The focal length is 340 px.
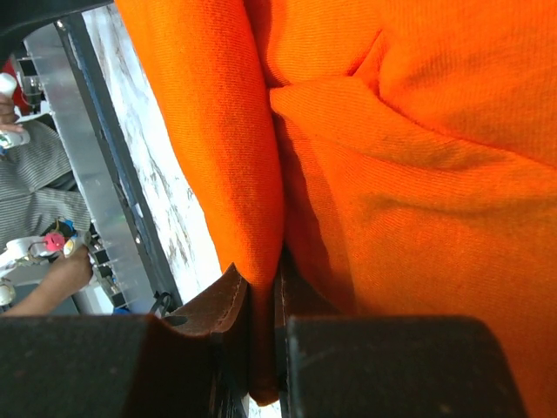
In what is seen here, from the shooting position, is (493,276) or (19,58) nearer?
(493,276)

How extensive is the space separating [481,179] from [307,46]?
0.053m

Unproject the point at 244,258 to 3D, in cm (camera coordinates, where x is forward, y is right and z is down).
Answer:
(10.4, -1.1, 1.4)

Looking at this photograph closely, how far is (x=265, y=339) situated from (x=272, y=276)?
1.9cm

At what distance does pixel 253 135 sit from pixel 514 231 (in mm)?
67

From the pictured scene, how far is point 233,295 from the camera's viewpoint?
0.094 m

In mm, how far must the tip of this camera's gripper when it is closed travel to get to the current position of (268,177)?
56

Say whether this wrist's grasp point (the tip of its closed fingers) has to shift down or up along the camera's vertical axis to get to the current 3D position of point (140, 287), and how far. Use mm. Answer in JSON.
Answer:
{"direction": "down", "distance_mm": 103}

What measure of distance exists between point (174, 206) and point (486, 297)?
9.01 inches

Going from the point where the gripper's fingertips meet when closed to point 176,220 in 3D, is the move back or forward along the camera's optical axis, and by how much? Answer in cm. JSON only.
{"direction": "forward", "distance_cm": 12.1}

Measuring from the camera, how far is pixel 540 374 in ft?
0.236

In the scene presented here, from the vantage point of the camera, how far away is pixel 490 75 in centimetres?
6.0

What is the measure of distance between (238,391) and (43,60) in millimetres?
693

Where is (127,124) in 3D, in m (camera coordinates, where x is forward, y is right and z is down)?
(0.291, -0.132, -0.074)

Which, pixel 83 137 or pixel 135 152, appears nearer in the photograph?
pixel 135 152

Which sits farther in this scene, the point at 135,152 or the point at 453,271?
the point at 135,152

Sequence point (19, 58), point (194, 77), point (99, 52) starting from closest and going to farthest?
point (194, 77) < point (99, 52) < point (19, 58)

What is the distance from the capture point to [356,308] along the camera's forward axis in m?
0.106

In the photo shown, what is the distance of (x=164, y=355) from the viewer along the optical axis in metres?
0.042

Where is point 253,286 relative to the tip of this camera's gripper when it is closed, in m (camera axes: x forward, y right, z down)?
(-0.045, -0.002, 0.004)

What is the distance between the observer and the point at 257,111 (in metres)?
0.098

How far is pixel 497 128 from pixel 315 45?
0.047 m

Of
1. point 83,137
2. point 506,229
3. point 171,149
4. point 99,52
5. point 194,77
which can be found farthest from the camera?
point 83,137

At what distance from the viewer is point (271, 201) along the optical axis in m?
0.103

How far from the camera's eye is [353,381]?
0.100 ft

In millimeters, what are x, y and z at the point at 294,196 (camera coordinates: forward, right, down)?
(116, 5, -5)

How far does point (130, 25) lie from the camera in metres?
0.127
